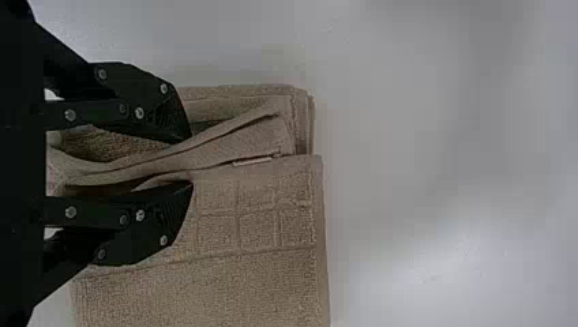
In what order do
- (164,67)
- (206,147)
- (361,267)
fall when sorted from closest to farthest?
1. (206,147)
2. (164,67)
3. (361,267)

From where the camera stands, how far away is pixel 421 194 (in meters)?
0.29

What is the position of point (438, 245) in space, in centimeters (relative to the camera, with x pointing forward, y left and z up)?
(29.9, -14.7, -8.5)

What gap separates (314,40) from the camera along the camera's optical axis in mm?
259

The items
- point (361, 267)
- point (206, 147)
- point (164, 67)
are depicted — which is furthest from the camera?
point (361, 267)

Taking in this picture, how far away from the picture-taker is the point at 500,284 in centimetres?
32.1

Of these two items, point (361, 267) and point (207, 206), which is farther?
point (361, 267)

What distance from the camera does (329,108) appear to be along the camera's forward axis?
0.27 m

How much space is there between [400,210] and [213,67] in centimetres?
21.4

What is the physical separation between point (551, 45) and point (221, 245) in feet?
1.25

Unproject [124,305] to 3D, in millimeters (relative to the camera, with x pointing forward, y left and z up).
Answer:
(204, 118, -100)

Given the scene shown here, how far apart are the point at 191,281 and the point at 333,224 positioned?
5.07 inches

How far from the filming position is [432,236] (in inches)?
11.68

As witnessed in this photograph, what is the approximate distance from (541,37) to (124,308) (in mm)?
453

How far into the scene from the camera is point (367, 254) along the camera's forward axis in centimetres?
28.2

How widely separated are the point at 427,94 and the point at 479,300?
229 mm

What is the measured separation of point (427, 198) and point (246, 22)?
0.23m

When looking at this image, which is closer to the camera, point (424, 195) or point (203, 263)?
point (203, 263)

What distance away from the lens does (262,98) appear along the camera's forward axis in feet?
0.76

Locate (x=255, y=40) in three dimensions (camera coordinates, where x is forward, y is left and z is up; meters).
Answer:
(0.249, 0.032, 0.103)

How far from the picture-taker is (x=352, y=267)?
0.919 feet

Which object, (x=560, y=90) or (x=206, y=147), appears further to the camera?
(x=560, y=90)

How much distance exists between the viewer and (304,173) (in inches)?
9.20
